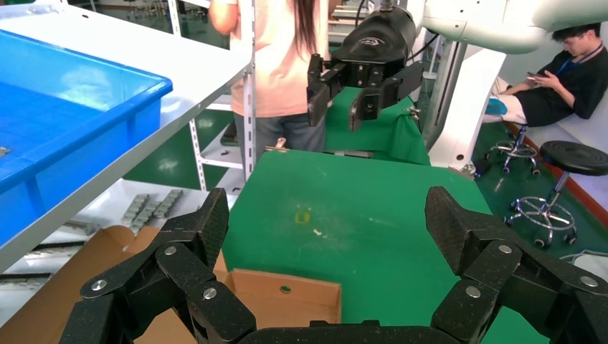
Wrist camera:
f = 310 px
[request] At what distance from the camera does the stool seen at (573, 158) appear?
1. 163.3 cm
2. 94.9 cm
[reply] 1
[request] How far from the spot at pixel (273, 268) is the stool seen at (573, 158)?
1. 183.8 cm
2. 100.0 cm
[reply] 1
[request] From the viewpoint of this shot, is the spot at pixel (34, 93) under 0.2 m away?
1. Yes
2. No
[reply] 2
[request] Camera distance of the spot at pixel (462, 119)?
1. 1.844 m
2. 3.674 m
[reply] 1
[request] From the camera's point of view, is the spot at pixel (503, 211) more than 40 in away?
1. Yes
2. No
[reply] 1
